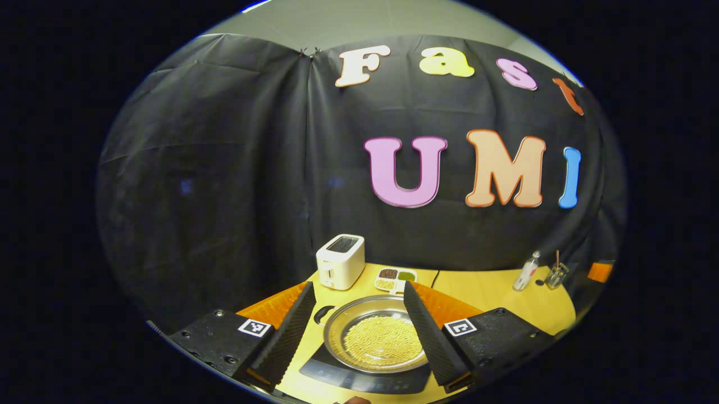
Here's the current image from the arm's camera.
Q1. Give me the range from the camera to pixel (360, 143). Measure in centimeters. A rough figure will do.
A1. That's 69 centimeters.

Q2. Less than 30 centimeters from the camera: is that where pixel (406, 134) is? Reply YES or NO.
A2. NO

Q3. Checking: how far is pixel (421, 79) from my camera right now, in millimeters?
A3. Its depth is about 510 millimeters.

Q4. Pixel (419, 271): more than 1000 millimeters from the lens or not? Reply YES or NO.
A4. NO

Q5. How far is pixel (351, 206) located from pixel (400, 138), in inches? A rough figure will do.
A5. Roughly 14 inches in a straight line.

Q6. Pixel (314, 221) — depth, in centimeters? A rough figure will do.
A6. 82 centimeters from the camera.

